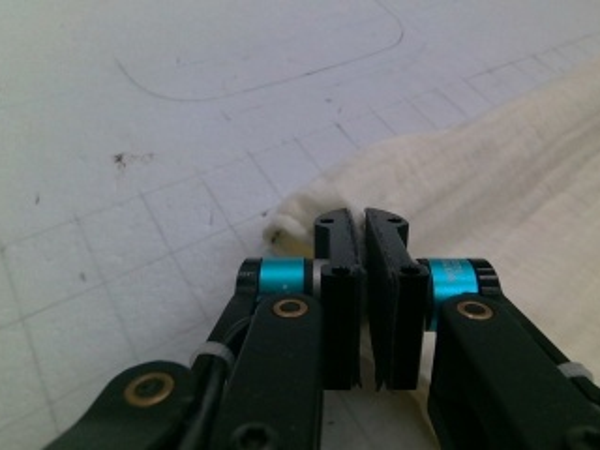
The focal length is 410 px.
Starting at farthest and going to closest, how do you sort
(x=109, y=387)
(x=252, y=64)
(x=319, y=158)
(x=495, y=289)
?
(x=252, y=64) > (x=319, y=158) > (x=495, y=289) > (x=109, y=387)

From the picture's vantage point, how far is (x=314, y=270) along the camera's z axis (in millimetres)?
84

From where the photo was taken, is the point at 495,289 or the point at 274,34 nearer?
the point at 495,289

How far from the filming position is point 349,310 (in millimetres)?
78

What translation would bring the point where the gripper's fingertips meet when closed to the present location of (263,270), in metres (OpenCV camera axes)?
(-0.022, 0.002, -0.029)

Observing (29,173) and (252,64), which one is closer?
(29,173)

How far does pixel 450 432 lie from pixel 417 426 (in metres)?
0.040

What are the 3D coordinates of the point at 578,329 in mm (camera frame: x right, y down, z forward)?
(90, 34, 127)

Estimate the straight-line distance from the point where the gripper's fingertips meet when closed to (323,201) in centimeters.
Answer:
1.7

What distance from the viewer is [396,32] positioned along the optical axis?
0.700 ft

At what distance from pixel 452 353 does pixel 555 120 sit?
0.537ft

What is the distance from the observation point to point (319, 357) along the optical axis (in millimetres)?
60

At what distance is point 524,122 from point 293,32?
0.382 feet

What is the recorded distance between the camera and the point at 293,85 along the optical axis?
0.580ft

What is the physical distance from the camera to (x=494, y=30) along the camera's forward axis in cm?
23.1

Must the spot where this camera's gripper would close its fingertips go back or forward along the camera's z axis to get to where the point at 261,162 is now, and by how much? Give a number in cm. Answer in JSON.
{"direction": "forward", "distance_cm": 3.6}

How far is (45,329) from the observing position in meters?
0.107

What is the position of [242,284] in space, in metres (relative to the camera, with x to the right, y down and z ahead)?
(-0.012, 0.012, 0.084)

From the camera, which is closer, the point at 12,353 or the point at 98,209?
the point at 12,353

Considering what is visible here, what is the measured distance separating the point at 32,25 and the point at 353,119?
0.141 metres

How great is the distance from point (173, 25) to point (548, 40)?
212mm

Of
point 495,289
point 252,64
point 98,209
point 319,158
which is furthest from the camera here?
point 252,64

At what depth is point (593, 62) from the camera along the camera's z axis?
0.222 m

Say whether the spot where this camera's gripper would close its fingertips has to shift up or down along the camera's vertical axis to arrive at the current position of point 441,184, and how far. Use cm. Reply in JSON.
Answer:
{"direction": "up", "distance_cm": 2.2}

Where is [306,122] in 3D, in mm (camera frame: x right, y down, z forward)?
(3, -41, 164)

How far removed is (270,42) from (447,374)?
0.171 m

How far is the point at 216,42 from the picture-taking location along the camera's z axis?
7.33 inches
